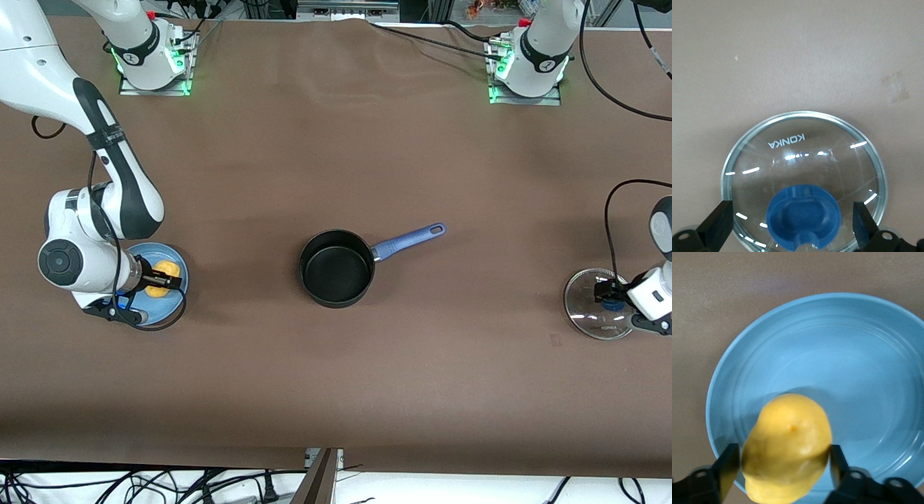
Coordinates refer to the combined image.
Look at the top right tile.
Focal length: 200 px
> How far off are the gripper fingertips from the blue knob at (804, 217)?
1.2 centimeters
